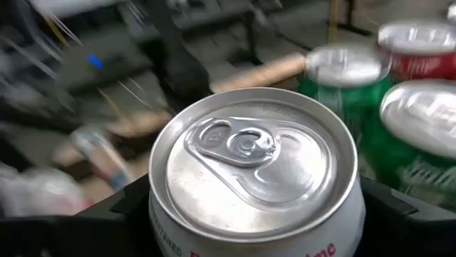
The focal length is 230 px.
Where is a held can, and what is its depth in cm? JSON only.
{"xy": [256, 179], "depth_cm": 7.2}
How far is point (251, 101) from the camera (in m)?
0.092
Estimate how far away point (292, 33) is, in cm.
319.9
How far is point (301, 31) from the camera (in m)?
3.166
